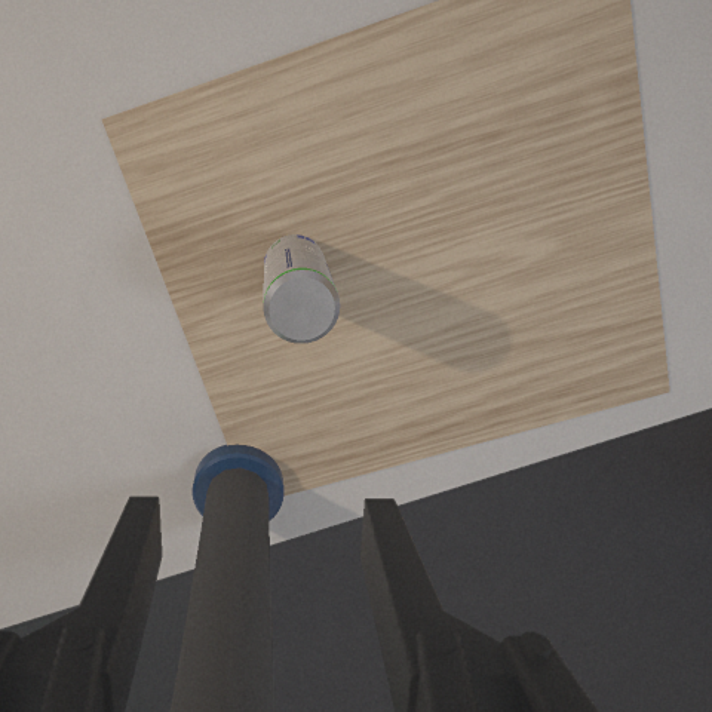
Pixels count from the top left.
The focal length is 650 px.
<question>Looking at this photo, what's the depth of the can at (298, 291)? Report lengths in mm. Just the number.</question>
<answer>438</answer>
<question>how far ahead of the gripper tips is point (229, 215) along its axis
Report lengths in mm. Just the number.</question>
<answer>432</answer>
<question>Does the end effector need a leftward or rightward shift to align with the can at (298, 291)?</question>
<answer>right</answer>
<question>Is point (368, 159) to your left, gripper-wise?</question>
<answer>No.</answer>
